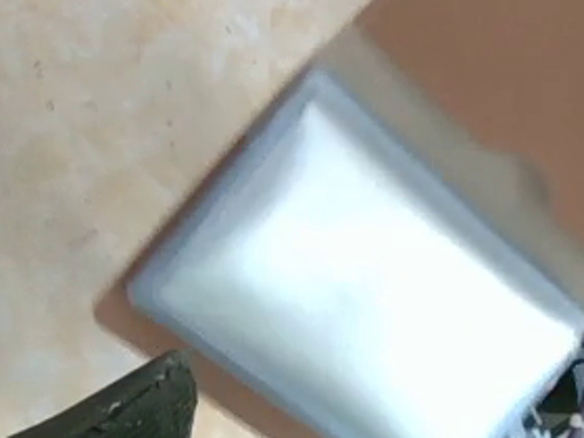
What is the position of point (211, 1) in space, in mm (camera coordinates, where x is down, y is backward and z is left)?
(-99, -428, 35)

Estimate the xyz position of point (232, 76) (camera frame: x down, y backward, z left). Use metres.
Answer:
(-0.065, -0.425, 0.025)

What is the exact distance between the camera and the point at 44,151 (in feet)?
1.111

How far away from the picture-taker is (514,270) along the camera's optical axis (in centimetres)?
17.0

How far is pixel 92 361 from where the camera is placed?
329 millimetres

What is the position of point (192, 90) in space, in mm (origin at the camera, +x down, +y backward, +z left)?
(-55, -403, 40)

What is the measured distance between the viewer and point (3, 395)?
11.87 inches

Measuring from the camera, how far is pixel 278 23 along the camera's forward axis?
46.1 cm

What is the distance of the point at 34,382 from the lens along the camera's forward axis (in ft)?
1.020

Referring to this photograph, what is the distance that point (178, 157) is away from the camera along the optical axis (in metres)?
0.385

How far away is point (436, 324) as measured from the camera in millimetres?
169

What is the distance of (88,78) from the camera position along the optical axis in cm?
36.1
